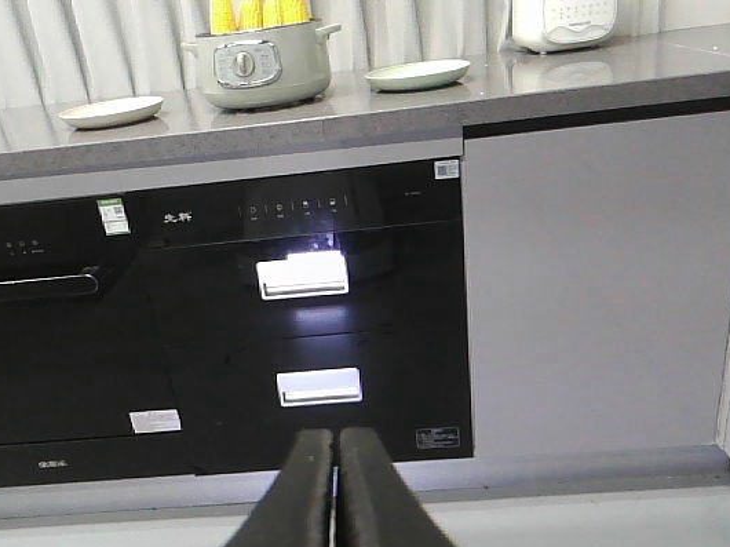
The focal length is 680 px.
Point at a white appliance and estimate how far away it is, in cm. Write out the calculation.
Location: (547, 26)
Endpoints: (513, 26), (614, 26)
Apparent size = 614 - 513 = 101 px
Real size ≈ 21.2 cm
Depth = focal length · real size / apparent size = 680 · 21.2 / 101 = 142.7 cm
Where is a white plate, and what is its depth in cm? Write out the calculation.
Location: (397, 83)
Endpoints: (368, 80), (466, 71)
Apparent size = √((466 - 368)² + (80 - 71)²) = 98 px
Real size ≈ 17.4 cm
Depth = focal length · real size / apparent size = 680 · 17.4 / 98 = 120.7 cm
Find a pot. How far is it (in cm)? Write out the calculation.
Location: (262, 68)
Endpoints: (197, 74), (328, 58)
Apparent size = √((328 - 197)² + (74 - 58)²) = 132 px
Real size ≈ 24.1 cm
Depth = focal length · real size / apparent size = 680 · 24.1 / 132 = 124.2 cm
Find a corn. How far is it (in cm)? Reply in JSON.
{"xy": [219, 24], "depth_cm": 128.0}
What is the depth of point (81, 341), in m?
1.32
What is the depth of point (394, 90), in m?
1.23
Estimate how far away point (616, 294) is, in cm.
121.7
